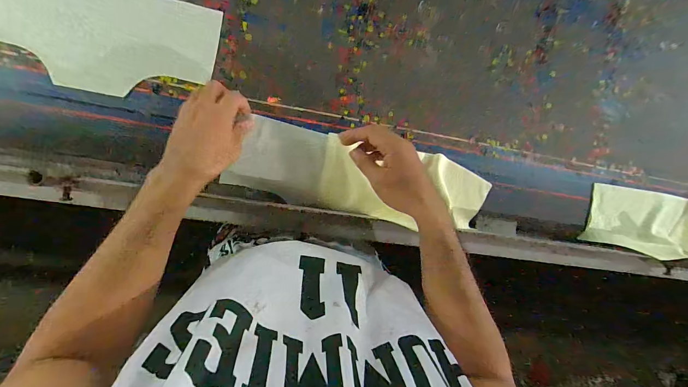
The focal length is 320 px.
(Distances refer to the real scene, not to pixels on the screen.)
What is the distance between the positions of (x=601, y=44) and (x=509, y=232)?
385 millimetres

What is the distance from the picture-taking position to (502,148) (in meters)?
0.54

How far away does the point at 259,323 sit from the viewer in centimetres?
27.4

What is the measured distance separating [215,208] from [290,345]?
0.28 metres

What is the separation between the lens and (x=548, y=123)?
54.7 cm

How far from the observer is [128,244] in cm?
33.7

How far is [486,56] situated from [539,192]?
26.6cm

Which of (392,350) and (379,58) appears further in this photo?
(379,58)

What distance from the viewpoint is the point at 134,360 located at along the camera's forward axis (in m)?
0.22

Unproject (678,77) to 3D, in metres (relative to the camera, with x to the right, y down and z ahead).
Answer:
(0.610, -0.211, 0.574)

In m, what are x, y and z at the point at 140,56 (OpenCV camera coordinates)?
(-0.286, -0.193, 0.442)

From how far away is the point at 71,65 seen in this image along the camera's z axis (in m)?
0.42

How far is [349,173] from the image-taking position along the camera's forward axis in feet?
1.61

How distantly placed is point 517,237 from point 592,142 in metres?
0.22

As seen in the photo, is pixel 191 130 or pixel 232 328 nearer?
pixel 232 328

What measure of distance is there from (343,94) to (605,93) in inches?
19.18

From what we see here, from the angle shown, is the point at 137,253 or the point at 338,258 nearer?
the point at 137,253

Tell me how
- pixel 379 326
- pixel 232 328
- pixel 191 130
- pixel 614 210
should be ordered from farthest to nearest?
pixel 614 210
pixel 191 130
pixel 379 326
pixel 232 328

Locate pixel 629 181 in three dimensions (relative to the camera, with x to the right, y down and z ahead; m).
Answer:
(0.529, -0.023, 0.585)

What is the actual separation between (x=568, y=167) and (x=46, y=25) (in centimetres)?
82.7

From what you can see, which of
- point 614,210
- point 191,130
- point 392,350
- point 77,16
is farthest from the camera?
point 614,210

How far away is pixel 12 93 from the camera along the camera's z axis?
40.7 cm

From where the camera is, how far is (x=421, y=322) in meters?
0.37
